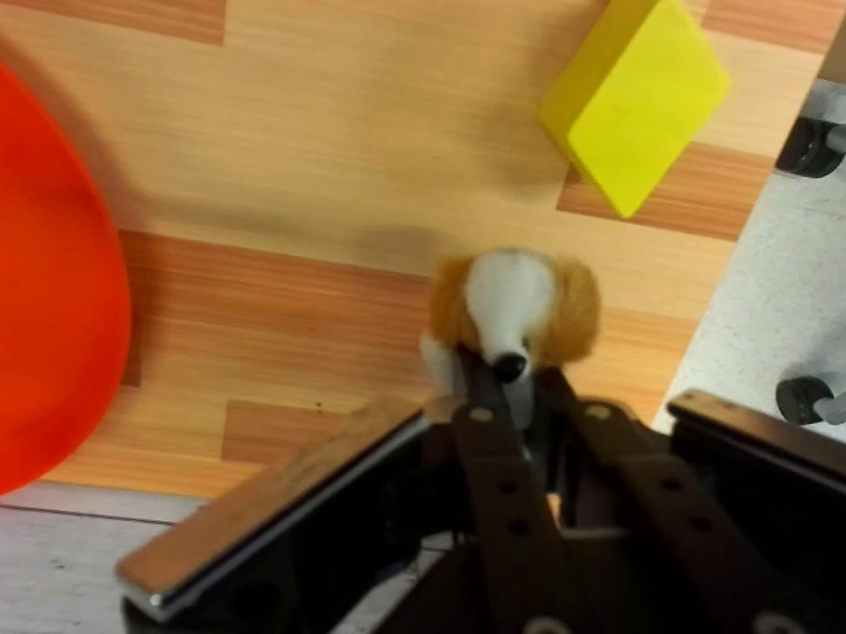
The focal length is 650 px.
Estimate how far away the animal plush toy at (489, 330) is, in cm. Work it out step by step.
Physical span ≈ 4.3 cm
Edge pixels: (428, 317), (590, 352)
Span in the image = sqrt((590 - 428)^2 + (352 - 317)^2) = 166 px
Distance = focal length * physical span / span in the image = 650 * 4.3 / 166 = 16.8 cm
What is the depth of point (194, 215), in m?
0.207
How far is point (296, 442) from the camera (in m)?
0.252
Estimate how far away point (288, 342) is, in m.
0.231
